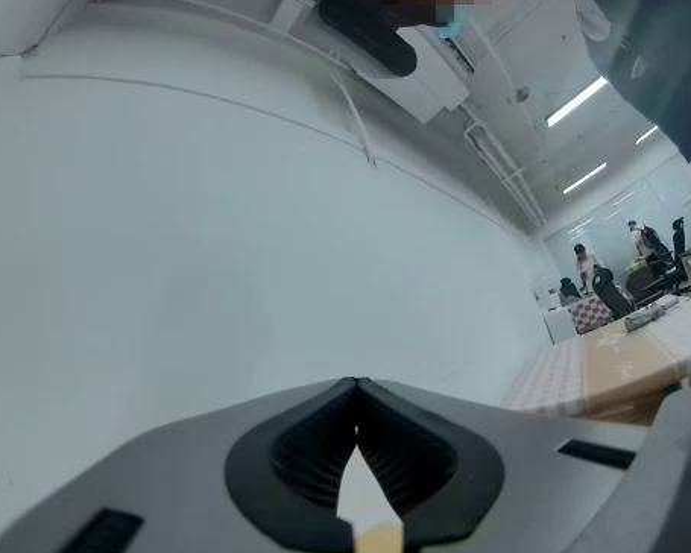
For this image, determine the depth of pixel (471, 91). Its depth is about 2176 mm.
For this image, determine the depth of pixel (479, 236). Its depth is about 1803 mm.
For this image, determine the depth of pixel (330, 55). Its depth is about 1262 mm.
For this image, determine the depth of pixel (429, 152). Its depth is about 2123 mm.
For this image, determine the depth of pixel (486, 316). Its depth is about 1183 mm.
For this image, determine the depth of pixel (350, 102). Its depth is about 1245 mm.
